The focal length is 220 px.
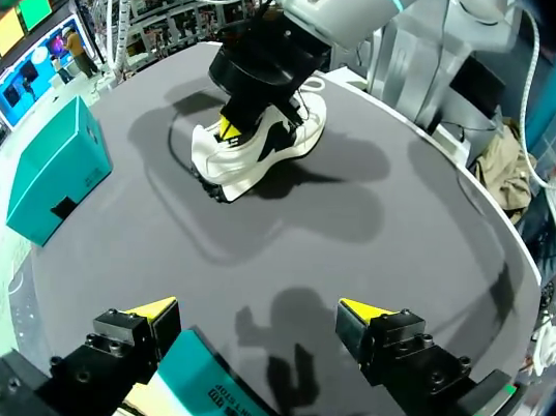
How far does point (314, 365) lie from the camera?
0.227m

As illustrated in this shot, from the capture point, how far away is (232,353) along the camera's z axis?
9.30 inches

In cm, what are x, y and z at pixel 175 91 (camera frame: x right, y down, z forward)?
(-30.7, -36.4, 55.1)

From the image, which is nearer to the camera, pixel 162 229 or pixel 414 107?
pixel 162 229

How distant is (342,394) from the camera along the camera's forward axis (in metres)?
0.203

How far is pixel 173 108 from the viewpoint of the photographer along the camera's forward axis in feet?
1.647

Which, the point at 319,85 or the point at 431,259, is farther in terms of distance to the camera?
the point at 319,85

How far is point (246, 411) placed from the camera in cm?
16.2

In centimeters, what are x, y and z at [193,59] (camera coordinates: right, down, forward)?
(-33.4, -61.5, 69.5)

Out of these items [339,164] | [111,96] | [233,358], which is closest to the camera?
[233,358]

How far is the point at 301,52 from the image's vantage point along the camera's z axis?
16.4 centimetres

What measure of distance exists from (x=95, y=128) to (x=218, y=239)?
0.547 m

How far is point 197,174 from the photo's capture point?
12.45 inches

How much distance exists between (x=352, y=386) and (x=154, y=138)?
612 mm

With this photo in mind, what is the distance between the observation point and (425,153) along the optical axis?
1.350ft

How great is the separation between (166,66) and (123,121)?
0.386 metres

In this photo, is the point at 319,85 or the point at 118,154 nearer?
the point at 118,154

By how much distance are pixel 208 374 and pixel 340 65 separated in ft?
4.942

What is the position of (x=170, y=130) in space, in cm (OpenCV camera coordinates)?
(-25.0, -18.6, 45.1)

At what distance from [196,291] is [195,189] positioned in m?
0.174

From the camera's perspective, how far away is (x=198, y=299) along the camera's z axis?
272 millimetres

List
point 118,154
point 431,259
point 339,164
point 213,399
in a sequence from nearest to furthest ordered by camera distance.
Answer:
1. point 213,399
2. point 431,259
3. point 339,164
4. point 118,154

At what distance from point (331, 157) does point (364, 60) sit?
1.042 m
